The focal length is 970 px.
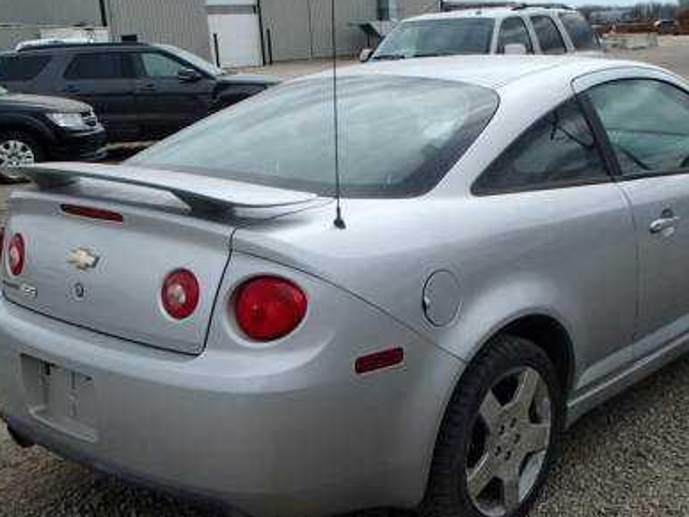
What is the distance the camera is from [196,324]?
103 inches

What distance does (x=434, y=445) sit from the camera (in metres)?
2.81

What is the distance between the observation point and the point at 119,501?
3.50 meters

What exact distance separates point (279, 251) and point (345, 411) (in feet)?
1.51

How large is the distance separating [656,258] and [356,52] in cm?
4594

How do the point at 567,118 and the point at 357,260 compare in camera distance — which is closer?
the point at 357,260

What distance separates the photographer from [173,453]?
2.61 metres

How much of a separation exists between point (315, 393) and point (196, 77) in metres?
12.7

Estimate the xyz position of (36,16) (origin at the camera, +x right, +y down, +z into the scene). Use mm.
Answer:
(-12532, -9828, 40905)

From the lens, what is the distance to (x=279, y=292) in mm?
2558

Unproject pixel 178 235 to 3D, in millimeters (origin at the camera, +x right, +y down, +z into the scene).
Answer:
(-460, -63, 2732)

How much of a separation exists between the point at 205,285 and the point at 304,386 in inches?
15.5

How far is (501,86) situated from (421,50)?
8.44 metres

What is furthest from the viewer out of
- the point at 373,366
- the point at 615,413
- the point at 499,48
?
the point at 499,48

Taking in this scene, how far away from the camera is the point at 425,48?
38.4 feet

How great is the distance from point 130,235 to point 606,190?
67.8 inches

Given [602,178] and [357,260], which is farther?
[602,178]

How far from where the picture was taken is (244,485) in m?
2.55

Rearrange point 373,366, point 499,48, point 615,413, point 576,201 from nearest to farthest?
point 373,366, point 576,201, point 615,413, point 499,48

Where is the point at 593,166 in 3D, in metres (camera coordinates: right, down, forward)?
(0.92, -0.34, 3.55)

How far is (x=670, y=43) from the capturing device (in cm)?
4536

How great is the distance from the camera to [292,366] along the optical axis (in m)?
2.50

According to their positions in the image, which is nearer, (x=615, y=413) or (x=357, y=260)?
(x=357, y=260)
